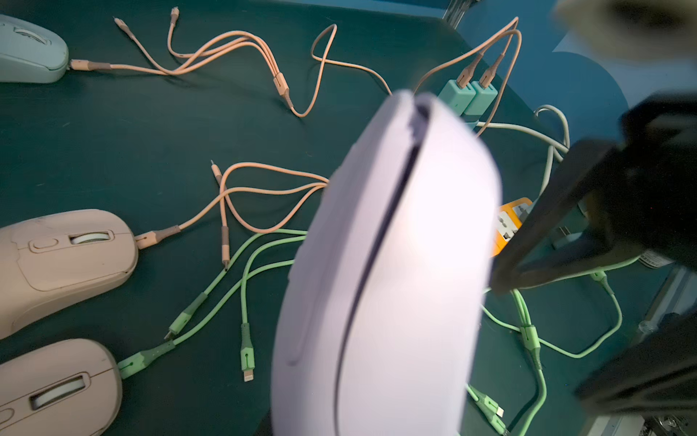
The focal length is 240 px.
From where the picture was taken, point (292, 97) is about thirty-two centimetres away.
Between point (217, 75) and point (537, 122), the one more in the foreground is point (217, 75).
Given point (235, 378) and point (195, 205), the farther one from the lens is point (195, 205).
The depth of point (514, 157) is forty-two centimetres.
